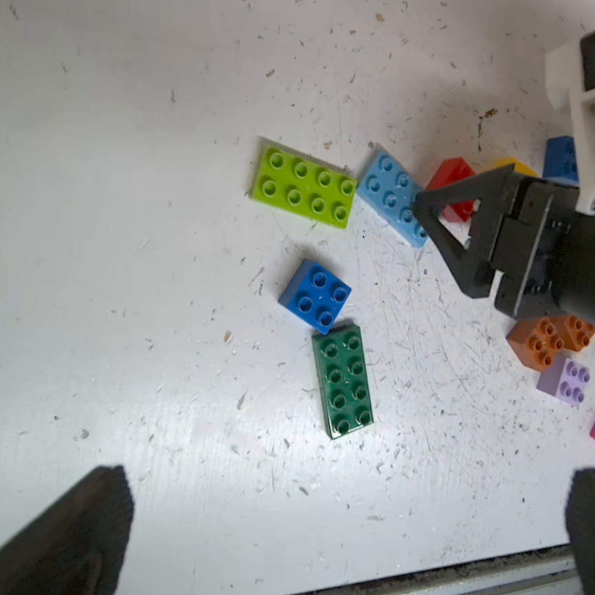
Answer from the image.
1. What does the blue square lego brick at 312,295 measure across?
3.6cm or so.
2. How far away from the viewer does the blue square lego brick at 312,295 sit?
27.6cm.
